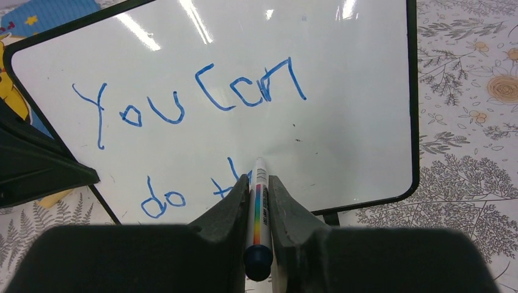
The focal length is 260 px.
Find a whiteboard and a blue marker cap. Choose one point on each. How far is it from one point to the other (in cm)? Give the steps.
Whiteboard: at (180, 88), depth: about 20.5 cm
Blue marker cap: at (258, 257), depth: about 8.5 cm
Offset across the image: about 10.4 cm
Depth offset = 20.5 - 8.5 = 12.0 cm
Distance = sqrt(offset across the image^2 + depth offset^2) = sqrt(10.4^2 + 12.0^2) = 15.9 cm
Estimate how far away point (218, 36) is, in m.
0.184
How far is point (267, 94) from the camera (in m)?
0.205
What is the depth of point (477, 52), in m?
0.331
